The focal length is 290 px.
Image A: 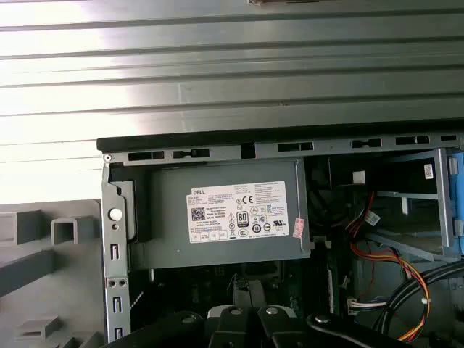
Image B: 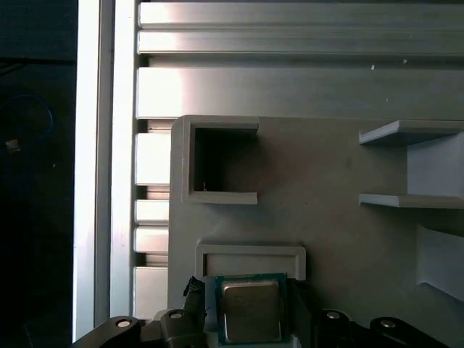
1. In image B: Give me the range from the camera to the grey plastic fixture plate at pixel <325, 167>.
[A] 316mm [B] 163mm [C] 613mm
B
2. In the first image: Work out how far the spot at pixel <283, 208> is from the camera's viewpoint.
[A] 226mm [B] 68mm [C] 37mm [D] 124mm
A
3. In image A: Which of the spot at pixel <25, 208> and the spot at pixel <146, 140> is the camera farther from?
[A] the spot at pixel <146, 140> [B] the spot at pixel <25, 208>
B
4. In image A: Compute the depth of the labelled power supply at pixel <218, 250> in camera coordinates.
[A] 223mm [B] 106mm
A
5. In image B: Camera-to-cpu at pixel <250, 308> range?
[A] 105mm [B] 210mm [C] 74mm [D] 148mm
D
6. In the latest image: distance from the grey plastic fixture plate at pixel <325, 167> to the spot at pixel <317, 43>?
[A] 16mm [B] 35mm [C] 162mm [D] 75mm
D
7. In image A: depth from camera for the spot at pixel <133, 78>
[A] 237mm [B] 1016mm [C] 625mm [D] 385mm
D
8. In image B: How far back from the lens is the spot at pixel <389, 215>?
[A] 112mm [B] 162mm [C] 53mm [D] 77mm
B
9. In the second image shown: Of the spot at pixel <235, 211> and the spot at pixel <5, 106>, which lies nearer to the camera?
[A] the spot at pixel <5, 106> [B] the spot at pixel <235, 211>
B
